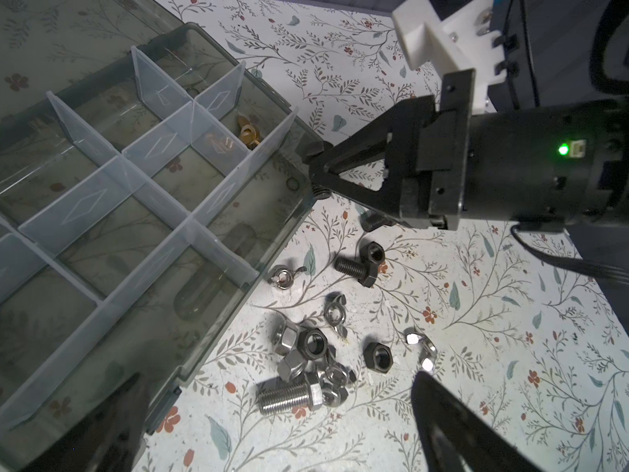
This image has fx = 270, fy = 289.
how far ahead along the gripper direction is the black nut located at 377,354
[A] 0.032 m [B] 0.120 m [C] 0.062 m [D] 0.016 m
B
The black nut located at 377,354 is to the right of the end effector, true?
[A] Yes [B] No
A
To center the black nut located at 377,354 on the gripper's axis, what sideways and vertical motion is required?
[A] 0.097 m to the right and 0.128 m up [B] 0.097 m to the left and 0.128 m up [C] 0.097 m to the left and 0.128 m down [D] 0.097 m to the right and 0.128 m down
D
